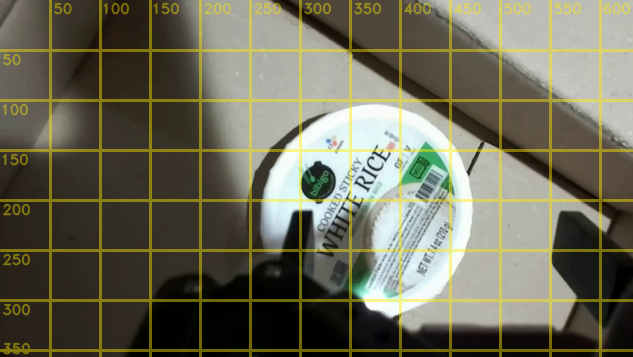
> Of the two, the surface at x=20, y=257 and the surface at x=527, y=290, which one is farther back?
the surface at x=527, y=290
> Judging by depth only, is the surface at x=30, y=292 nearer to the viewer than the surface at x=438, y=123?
yep
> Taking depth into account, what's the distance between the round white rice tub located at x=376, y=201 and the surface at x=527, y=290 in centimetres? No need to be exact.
15 centimeters
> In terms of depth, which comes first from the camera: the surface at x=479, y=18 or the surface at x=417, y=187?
the surface at x=479, y=18
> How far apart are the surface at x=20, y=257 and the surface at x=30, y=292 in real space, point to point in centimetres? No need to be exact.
2 centimeters
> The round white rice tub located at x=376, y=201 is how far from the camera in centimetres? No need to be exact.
28 centimeters
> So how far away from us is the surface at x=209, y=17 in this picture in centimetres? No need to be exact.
28 centimeters
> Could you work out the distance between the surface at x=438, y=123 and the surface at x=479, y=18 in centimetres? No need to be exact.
10 centimeters
